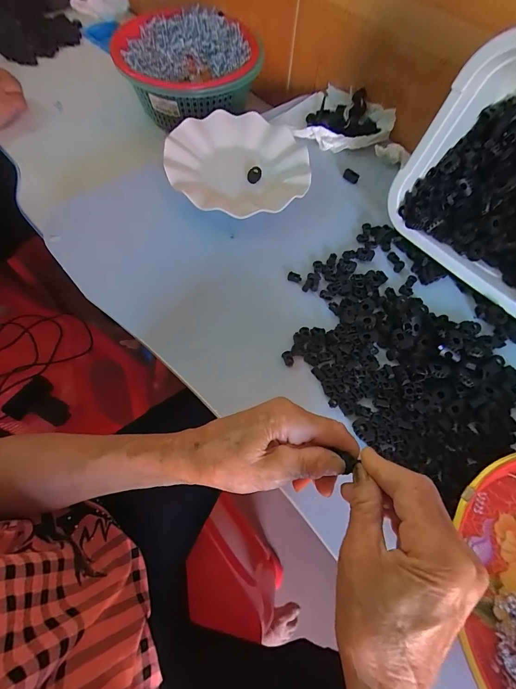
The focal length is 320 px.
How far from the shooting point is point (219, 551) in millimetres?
469

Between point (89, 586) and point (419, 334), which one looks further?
point (419, 334)

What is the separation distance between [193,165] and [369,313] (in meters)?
0.31

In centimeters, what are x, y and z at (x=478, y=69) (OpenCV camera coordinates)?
(19.3, -24.1, 28.4)

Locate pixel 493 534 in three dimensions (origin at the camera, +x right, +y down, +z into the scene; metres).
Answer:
(0.197, 0.159, 0.272)

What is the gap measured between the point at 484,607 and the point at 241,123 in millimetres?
584

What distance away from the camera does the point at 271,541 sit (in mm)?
904

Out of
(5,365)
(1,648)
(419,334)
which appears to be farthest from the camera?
(5,365)

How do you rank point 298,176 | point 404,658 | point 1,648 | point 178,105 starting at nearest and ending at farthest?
point 404,658 < point 1,648 < point 298,176 < point 178,105

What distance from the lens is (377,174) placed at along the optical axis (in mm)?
446

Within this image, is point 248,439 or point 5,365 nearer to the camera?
point 248,439

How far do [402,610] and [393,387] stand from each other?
19.4 cm

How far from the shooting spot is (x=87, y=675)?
0.23 meters

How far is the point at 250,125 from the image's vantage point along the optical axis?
448 mm

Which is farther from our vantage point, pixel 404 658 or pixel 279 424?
pixel 279 424

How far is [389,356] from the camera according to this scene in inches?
13.42

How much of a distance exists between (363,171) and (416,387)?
0.31m

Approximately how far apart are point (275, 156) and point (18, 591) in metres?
0.52

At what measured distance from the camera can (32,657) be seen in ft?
0.62

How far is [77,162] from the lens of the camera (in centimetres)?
61.5

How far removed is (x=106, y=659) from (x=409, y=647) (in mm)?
229

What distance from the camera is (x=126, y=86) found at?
1.763ft

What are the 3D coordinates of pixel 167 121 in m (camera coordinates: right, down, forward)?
(-0.157, -0.387, 0.564)
